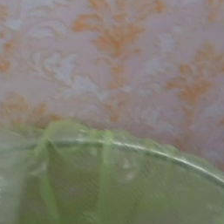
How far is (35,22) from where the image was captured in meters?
0.18

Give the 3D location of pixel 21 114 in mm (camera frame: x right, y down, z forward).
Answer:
(-56, 2, 206)

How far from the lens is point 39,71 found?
195 mm

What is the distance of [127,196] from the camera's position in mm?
218

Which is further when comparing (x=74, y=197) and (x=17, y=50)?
(x=74, y=197)

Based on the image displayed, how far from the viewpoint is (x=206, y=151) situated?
0.34 metres

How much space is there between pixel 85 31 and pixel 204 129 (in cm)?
16.5

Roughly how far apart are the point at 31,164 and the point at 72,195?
1.58 inches

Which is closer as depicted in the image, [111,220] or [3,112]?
[3,112]

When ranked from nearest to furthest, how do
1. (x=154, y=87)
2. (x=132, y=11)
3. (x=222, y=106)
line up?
(x=132, y=11), (x=154, y=87), (x=222, y=106)

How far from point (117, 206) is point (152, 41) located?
0.11 metres

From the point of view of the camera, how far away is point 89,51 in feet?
0.67

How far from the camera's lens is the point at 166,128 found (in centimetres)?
28.6

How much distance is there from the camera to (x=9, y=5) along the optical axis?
16.6 centimetres

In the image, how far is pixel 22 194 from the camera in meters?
0.21

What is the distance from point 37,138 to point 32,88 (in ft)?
0.10

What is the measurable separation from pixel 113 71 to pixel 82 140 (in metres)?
0.05

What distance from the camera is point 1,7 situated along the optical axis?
0.16 m

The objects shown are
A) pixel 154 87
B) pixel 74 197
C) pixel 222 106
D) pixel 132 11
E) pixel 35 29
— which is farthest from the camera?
pixel 222 106

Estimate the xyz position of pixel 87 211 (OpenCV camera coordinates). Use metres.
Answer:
(-0.017, 0.069, 0.235)

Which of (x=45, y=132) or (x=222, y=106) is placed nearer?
(x=45, y=132)

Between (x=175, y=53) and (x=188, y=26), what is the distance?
0.064 ft

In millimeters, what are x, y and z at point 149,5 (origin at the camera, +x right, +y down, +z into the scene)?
(22, -63, 209)
